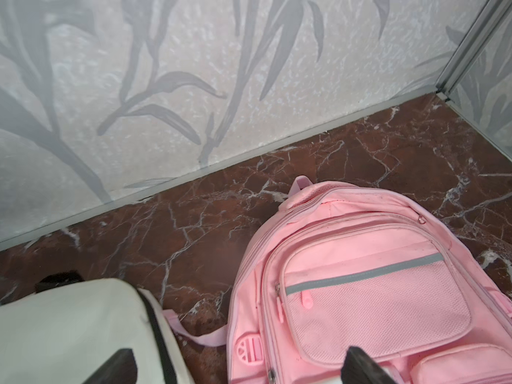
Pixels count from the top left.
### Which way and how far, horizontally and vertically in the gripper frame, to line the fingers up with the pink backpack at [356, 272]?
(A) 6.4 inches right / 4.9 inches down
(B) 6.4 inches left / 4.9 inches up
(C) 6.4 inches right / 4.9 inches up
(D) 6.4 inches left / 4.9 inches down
A

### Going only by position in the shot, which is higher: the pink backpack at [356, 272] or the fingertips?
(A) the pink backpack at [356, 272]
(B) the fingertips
A

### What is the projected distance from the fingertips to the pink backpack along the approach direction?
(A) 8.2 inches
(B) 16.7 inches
A

